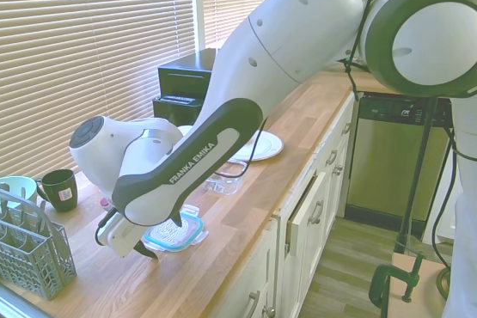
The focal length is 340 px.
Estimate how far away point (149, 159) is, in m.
0.493
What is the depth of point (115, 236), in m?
0.622
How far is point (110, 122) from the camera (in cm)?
53.7
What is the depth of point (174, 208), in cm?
48.0
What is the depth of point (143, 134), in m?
0.531
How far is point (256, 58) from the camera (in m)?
0.390
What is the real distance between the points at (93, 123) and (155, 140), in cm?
10.7
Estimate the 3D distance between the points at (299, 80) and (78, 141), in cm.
33.6
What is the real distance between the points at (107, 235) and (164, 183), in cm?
23.1
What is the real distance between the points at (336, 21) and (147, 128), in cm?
31.0
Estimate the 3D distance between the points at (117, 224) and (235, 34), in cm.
39.6
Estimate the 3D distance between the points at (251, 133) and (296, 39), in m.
0.119
